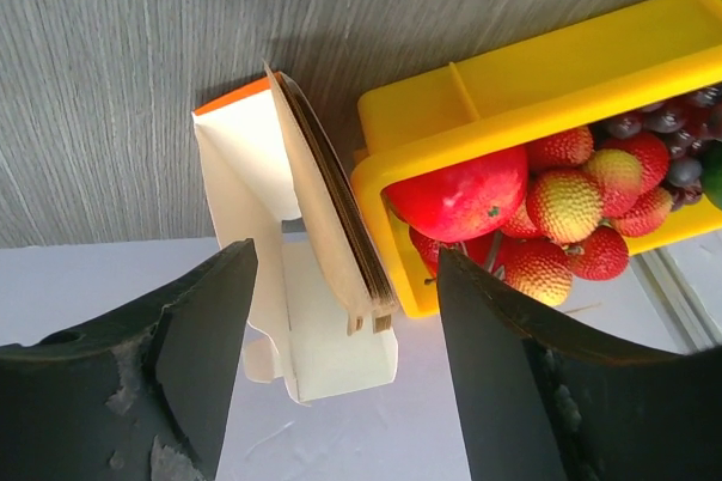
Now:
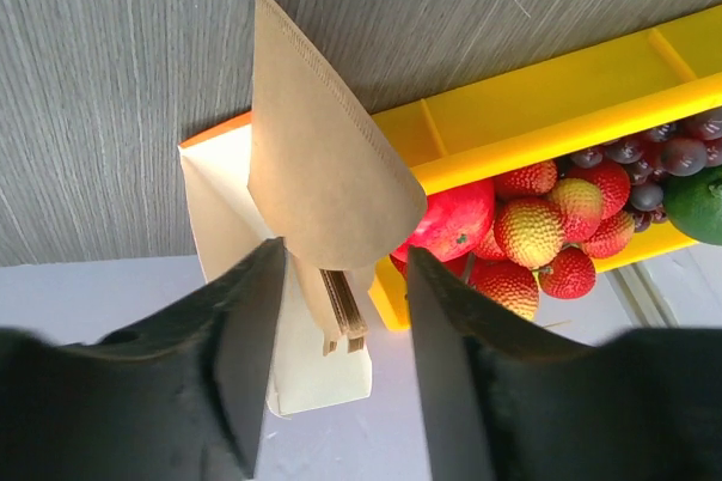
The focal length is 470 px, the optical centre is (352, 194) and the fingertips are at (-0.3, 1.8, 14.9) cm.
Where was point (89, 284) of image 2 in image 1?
[98, 267]
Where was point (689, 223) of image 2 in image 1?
out of view
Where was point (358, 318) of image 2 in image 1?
[388, 292]
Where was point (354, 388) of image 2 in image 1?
[377, 372]
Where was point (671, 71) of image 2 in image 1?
[720, 27]
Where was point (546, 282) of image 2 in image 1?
[577, 263]
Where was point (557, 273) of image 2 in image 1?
[588, 253]
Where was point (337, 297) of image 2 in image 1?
[366, 267]
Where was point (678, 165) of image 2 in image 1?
out of view
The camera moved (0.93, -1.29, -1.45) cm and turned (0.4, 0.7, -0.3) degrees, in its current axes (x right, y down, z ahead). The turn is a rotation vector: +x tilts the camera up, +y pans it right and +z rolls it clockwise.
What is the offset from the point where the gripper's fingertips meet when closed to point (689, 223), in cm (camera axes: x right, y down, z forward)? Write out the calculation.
Same point in image 1: out of view, so can't triangulate
Depth by eye ≈ 29.5 cm
Right of the camera ≈ 21.5 cm
Down from the camera ≈ 1.8 cm
Offset = (right, down, depth) - fingertips = (21.5, 1.8, 29.5) - (-0.3, 1.8, 14.9) = (21.8, 0.0, 14.6) cm
If I closed now, would that point be between the fingertips? no
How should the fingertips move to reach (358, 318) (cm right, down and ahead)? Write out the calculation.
Same point in image 1: (388, 292)
Lens distortion: small
With the camera's turn undone = (388, 292) rotated by (-0.4, -0.7, 0.3) degrees = (382, 296)
Shift in x = 382 - 358 = 24 px
Pixels from centre = 382 - 352 = 30 px
Depth = (focal length · move right - pixels from centre · move ahead) / shift = (470 · 0.93 - 30 · (-1.45)) / 24 = (437.1 - (-43.5)) / 24 = 480.6 / 24 = 20.0 cm
Right of the camera = (x - centre x) · depth / focal length = (358 - 352) · 20.0 / 470 = 0.3 cm
Down from the camera = (y - centre y) · depth / focal length = (318 - 194) · 20.0 / 470 = 5.3 cm
Offset = (right, down, depth) - fingertips = (0.3, 5.3, 20.0) - (-0.3, 1.8, 14.9) = (0.6, 3.5, 5.1) cm
If I closed now, would that point be between the fingertips? no
